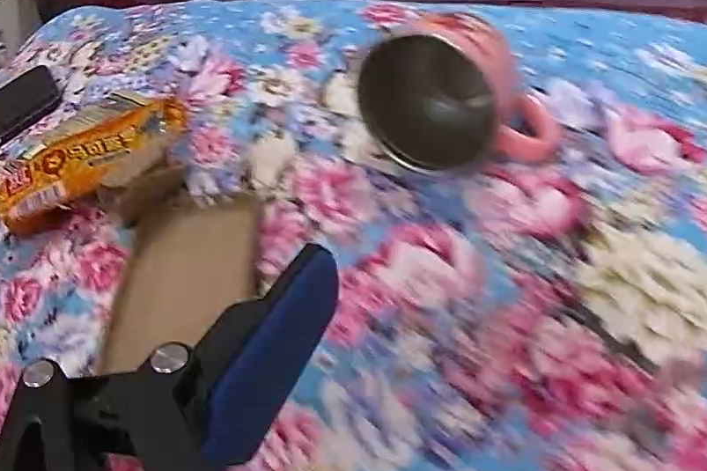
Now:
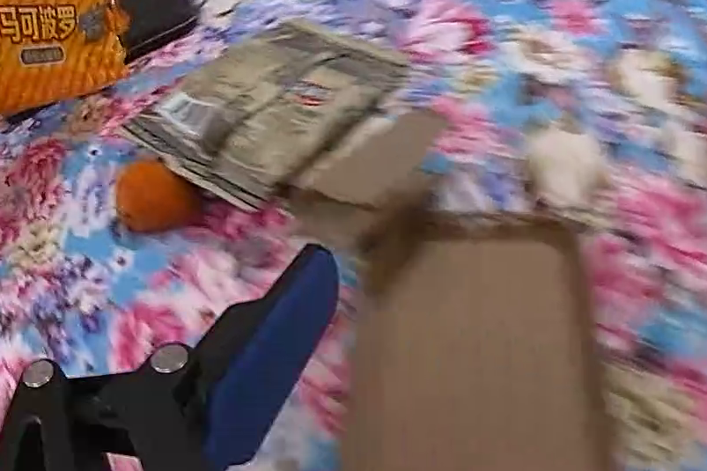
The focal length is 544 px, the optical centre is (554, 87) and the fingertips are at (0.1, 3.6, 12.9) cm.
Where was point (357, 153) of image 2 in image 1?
[127, 159]
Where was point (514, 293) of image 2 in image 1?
[219, 243]
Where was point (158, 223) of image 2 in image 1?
[31, 230]
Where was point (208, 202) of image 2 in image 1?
[59, 213]
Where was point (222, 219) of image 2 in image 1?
[67, 222]
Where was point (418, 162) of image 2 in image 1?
[161, 160]
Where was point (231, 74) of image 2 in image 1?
[72, 128]
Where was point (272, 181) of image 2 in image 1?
[89, 190]
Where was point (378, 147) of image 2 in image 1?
[137, 153]
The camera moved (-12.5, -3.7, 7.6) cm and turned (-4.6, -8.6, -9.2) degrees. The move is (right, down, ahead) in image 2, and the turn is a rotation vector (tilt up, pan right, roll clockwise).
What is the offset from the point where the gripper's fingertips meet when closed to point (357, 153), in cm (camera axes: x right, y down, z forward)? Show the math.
Match in image 1: (127, 159)
Lens distortion: too large to triangulate
Estimated depth ≈ 17.6 cm
Right of the camera ≈ -6.7 cm
Down from the camera ≈ 2.3 cm
From the fingertips = (right, down, depth) − fingertips = (-6.7, 2.3, 17.6) − (0.1, 3.6, 12.9) = (-6.8, -1.3, 4.7) cm
Between the fingers? no
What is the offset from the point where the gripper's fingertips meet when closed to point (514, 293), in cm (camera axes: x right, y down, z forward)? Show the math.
Match in image 1: (219, 243)
Lens distortion: too large to triangulate
Estimated depth ≈ 17.2 cm
Right of the camera ≈ -1.3 cm
Down from the camera ≈ 6.9 cm
From the fingertips = (right, down, depth) − fingertips = (-1.3, 6.9, 17.2) − (0.1, 3.6, 12.9) = (-1.4, 3.3, 4.3) cm
Between the fingers? no
